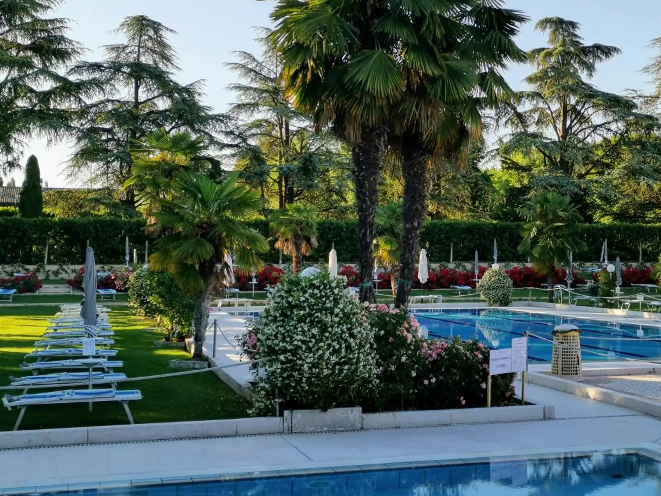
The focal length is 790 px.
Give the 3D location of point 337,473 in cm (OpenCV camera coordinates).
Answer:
(6, 205, 723)

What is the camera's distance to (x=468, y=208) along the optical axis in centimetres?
4319

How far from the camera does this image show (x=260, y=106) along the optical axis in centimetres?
3827

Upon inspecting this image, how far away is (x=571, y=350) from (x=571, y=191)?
2760cm

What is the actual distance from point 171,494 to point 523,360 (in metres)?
4.96

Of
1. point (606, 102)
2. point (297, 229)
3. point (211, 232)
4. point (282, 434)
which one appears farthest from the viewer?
point (606, 102)

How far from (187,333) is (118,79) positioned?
76.0 ft

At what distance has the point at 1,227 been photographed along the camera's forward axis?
31.6 metres

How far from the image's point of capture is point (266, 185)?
4030 cm

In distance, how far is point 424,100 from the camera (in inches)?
507

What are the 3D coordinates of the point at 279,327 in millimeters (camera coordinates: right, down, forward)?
(-572, 886, 8945)

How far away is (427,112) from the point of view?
12896 millimetres

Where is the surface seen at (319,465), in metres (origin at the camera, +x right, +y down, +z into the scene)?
(-0.10, 2.03, 7.44)

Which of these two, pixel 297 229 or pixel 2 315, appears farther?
pixel 297 229

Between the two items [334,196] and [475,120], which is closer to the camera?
[475,120]

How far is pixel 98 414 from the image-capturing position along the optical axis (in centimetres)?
938

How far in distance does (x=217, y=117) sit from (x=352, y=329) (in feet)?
96.7

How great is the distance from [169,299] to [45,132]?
21.9 m

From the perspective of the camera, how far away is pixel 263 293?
30364mm

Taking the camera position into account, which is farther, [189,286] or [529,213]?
[529,213]

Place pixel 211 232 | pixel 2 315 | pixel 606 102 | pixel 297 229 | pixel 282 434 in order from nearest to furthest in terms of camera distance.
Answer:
pixel 282 434, pixel 211 232, pixel 2 315, pixel 297 229, pixel 606 102

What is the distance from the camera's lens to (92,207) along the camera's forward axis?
3658 centimetres

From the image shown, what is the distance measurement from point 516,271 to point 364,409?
25361 millimetres
